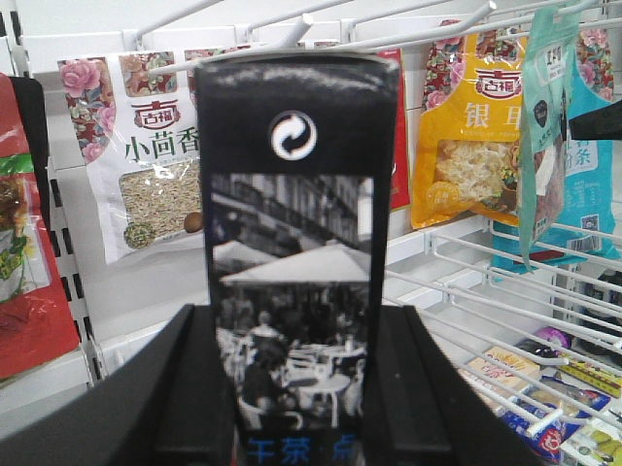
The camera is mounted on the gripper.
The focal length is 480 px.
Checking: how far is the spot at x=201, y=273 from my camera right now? 21.5 in
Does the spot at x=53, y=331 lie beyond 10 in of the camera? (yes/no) yes
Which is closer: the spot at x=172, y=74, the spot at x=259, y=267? the spot at x=259, y=267
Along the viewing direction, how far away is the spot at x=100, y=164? 16.1 in
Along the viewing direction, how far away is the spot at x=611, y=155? 29.1 in
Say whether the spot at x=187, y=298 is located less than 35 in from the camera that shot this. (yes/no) yes
